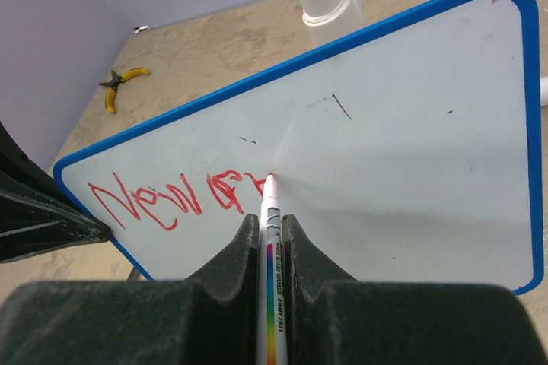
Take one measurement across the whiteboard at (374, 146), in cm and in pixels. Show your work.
Actual span ≈ 26.3 cm
Opposite edges: (90, 146), (540, 146)
Span in pixels = 540 - 90 = 450 px
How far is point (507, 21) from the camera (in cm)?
13.9
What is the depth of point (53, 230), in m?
0.245
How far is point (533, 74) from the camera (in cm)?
14.9
